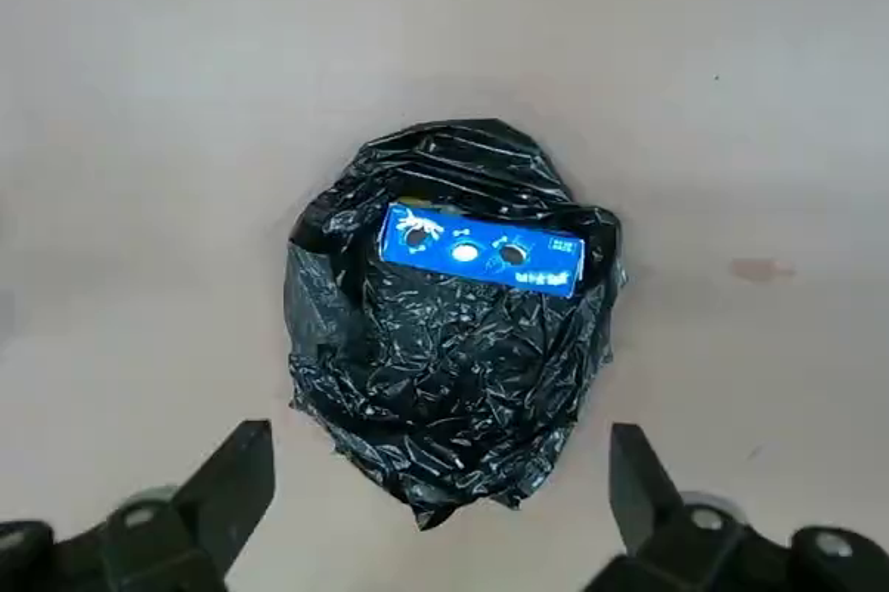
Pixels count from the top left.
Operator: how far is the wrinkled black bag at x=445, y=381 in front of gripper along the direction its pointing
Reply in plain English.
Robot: The along-axis distance from the fingertips to the wrinkled black bag at x=445, y=381 works out to 41.8 centimeters.
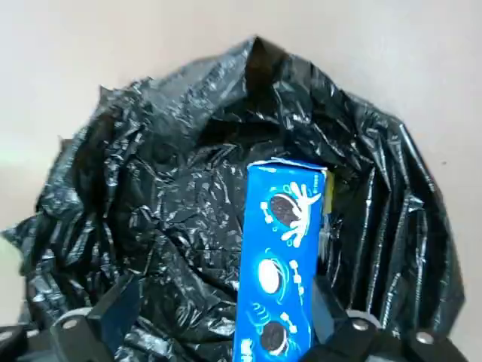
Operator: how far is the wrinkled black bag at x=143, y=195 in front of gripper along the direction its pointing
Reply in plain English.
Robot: The along-axis distance from the fingertips to the wrinkled black bag at x=143, y=195 works out to 15.1 centimeters.
